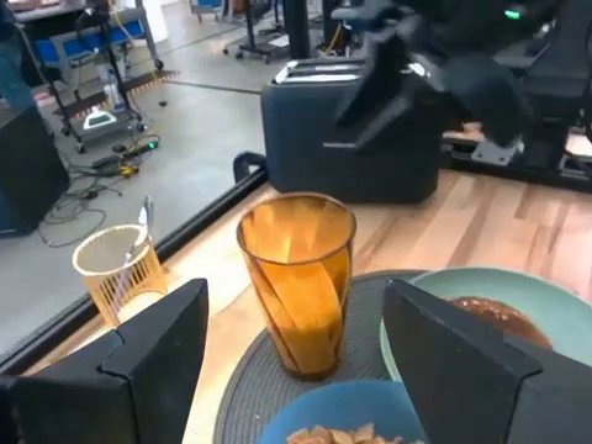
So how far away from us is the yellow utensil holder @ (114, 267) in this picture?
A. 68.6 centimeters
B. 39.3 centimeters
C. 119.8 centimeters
B

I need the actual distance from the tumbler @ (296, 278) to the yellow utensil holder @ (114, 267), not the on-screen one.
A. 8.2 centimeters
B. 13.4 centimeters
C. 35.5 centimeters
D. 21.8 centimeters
D

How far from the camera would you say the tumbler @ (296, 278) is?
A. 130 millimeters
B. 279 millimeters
B

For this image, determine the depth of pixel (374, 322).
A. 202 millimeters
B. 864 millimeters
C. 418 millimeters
C

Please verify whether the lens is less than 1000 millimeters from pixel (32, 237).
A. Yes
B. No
B

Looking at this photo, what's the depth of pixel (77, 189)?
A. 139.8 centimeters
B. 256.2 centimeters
B

